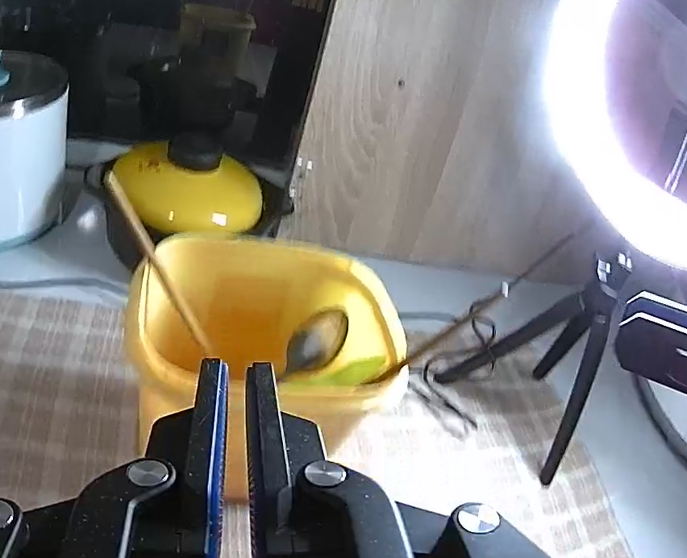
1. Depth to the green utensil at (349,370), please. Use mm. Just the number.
292
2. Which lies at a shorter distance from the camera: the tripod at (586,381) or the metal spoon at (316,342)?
metal spoon
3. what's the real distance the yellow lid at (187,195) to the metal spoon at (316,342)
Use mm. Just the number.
175
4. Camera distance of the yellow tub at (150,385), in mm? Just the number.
205
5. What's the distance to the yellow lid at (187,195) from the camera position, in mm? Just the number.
396
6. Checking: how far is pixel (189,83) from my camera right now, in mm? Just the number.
533
